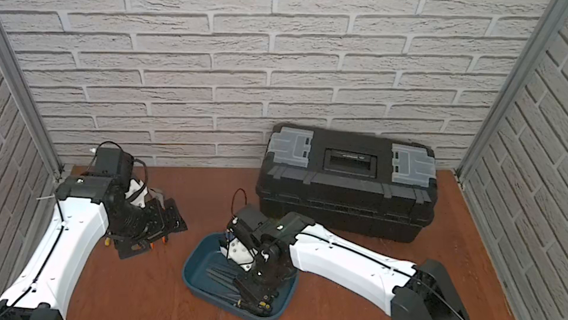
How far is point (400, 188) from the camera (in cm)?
95.8
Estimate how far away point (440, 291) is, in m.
0.540
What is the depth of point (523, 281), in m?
1.017
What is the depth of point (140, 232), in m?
0.748
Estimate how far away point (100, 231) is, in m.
0.592
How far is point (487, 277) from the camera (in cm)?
102.0
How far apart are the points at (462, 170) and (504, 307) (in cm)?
44.0
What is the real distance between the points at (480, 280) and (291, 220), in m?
0.601
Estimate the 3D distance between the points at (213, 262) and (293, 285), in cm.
20.9
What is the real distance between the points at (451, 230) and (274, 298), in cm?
50.7
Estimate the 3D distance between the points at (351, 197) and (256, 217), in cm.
32.8
